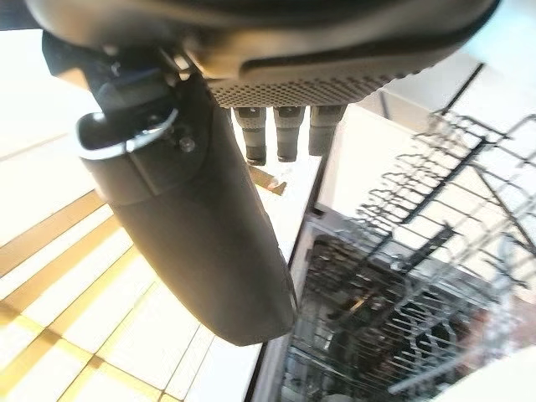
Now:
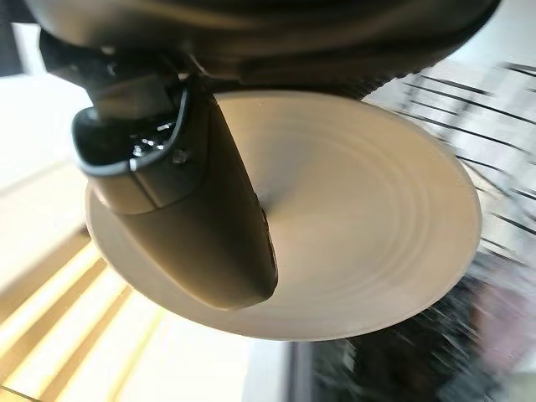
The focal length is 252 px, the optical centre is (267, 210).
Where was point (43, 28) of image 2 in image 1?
on the gripper
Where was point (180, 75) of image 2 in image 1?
on the gripper
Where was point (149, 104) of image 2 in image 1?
on the gripper
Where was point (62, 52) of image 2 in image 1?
on the gripper
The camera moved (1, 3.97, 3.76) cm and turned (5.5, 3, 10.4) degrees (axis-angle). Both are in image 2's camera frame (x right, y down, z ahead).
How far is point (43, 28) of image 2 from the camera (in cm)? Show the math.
Same point in image 1: it moves with the camera, so can't triangulate
Depth by eye ≈ 4.7 cm
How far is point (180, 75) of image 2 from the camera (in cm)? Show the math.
Same point in image 1: it moves with the camera, so can't triangulate
Depth by eye ≈ 5.5 cm
